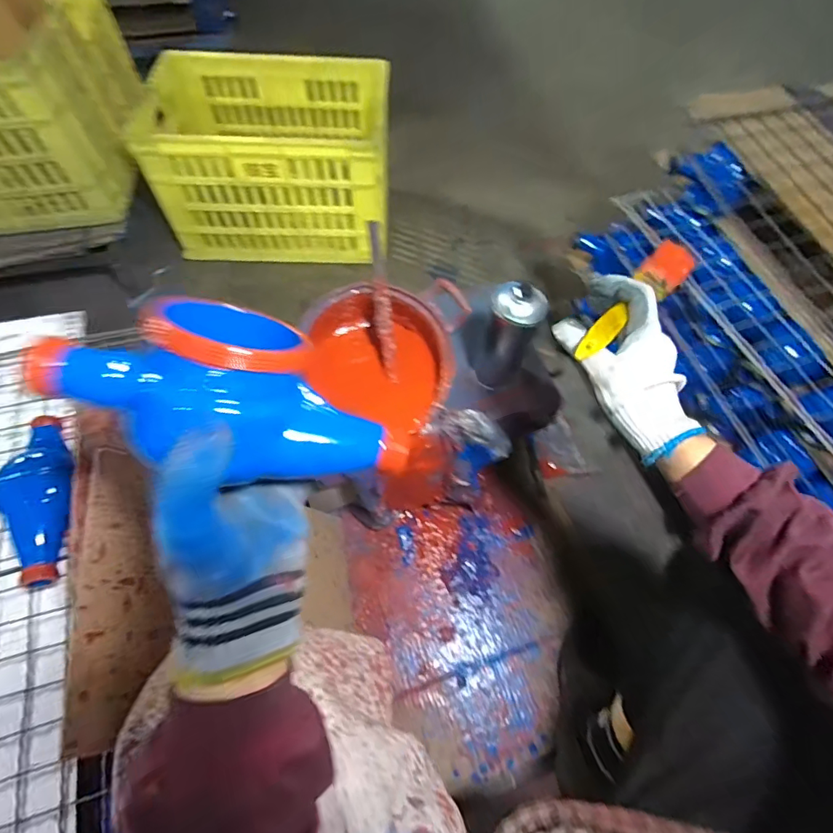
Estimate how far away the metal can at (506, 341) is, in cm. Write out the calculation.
Edge pixels: (522, 281), (493, 388)
True size ≈ 14.9 cm
Size in the image = √((522 - 493)² + (388 - 281)²) = 111 px
Focal length ≈ 460 px
Distance = focal length · true size / size in the image = 460 · 14.9 / 111 = 61.7 cm
